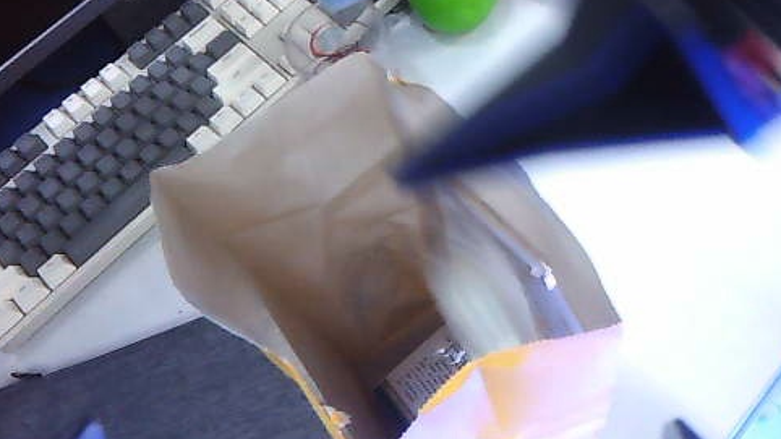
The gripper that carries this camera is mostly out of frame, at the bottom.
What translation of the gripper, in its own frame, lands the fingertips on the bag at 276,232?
0.073 metres to the left; 0.126 metres down; 0.212 metres forward.
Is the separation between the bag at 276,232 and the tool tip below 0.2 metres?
No.
